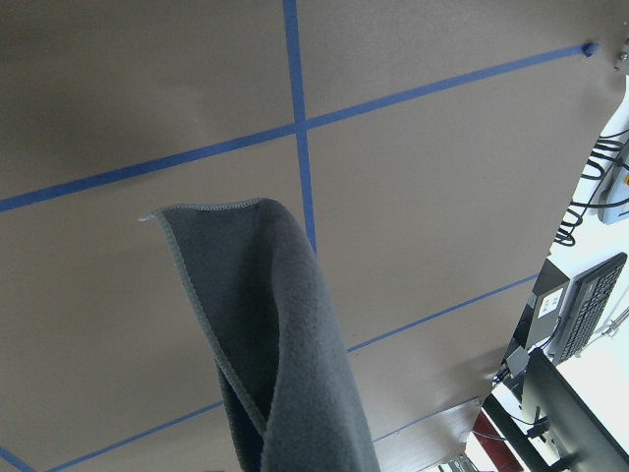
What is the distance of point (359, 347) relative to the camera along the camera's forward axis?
697 mm

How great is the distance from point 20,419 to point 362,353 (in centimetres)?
45.1

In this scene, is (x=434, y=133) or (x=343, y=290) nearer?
(x=434, y=133)

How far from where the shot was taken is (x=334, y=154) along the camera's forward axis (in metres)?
0.44

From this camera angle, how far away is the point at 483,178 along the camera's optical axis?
0.55 meters

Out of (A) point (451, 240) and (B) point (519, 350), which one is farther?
(B) point (519, 350)

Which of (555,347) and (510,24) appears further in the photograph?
(555,347)

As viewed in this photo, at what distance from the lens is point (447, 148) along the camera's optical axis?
1.616 feet

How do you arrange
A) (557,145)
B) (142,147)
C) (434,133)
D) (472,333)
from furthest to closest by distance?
(472,333)
(557,145)
(434,133)
(142,147)

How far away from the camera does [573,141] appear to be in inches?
22.52

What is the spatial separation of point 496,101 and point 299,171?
0.22 meters

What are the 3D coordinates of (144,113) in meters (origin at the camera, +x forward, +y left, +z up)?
(0.340, 0.126, 0.093)

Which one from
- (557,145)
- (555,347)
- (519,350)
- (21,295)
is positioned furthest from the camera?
(555,347)

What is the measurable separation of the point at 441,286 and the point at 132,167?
0.47 metres

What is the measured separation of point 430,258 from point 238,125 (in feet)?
1.14

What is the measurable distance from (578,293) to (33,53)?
1210 millimetres

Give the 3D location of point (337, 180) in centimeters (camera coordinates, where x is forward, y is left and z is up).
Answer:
(46.0, -2.3, 5.9)

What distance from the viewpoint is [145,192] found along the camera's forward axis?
1.256 ft

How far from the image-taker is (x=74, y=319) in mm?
440

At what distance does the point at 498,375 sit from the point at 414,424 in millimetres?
308

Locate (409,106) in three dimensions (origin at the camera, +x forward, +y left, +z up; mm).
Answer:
(434, -90, 125)

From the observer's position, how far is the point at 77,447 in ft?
1.89

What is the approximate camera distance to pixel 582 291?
1119 millimetres
